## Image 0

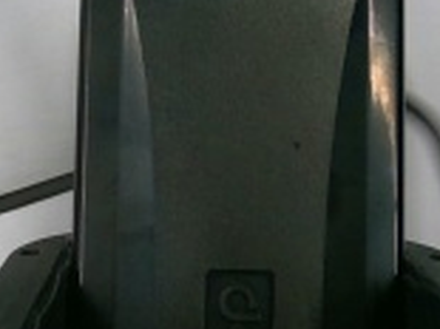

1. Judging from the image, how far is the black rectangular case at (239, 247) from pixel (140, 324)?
Just about 1.6 cm.
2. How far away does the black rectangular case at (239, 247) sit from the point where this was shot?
It's about 7.9 cm away.
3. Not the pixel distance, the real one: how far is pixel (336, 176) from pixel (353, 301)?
approx 1.6 cm
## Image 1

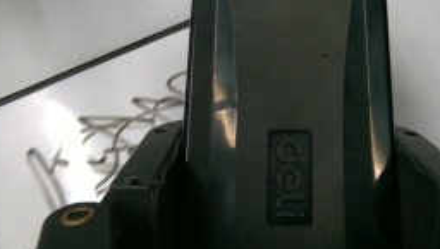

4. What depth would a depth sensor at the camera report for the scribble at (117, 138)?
That's 15.6 cm.
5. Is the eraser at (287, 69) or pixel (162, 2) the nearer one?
The eraser at (287, 69) is closer.
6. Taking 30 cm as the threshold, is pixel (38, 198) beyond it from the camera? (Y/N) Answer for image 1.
N
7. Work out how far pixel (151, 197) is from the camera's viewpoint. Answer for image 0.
I'd say 7.9 cm.
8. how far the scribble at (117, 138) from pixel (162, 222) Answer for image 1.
I'd say 9.6 cm.
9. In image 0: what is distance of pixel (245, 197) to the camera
Around 8.0 cm.
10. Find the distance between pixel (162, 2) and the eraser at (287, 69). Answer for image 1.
roughly 11.8 cm
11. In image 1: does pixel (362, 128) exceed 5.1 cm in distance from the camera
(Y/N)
Y
